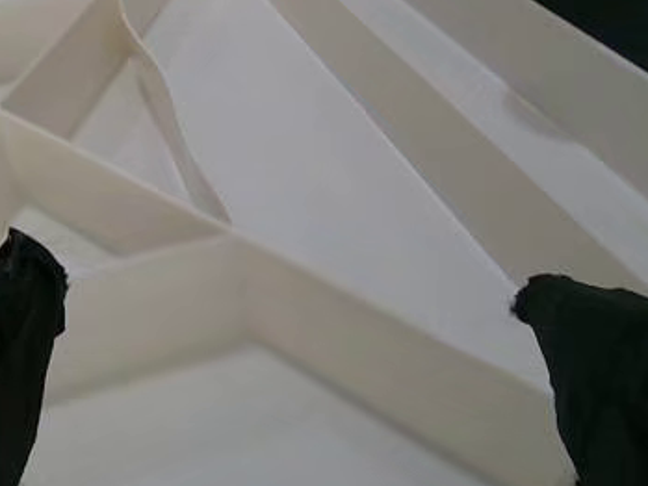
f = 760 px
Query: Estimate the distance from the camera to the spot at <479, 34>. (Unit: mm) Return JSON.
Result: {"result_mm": 275}
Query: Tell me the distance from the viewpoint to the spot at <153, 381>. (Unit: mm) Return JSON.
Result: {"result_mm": 172}
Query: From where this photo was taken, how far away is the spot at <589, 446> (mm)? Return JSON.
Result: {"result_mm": 91}
